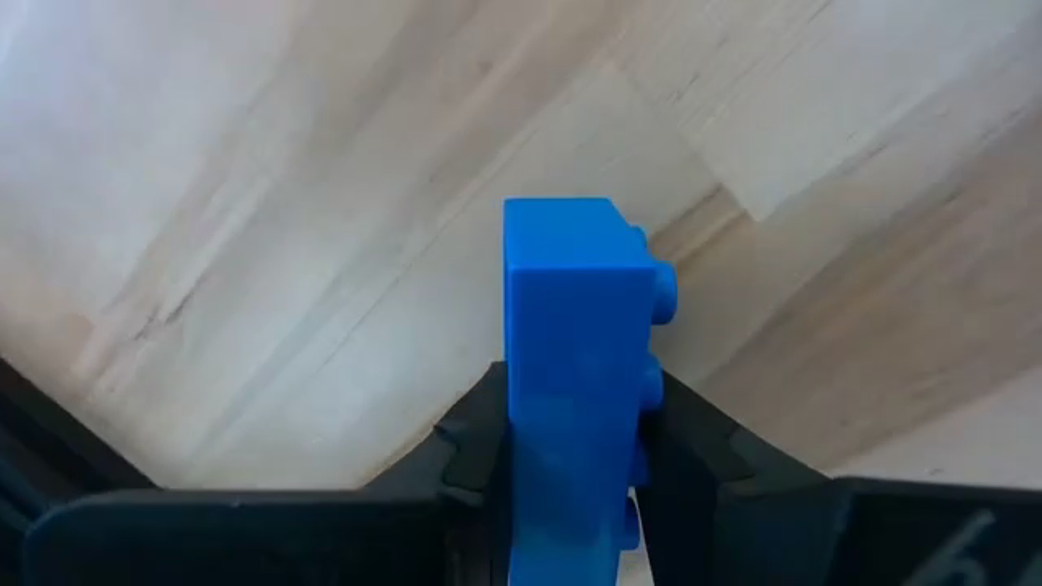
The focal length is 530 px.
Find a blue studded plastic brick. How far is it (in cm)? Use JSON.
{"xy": [588, 287], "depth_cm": 7.1}
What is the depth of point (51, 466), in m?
0.147
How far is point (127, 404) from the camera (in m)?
0.153
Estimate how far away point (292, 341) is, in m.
0.133
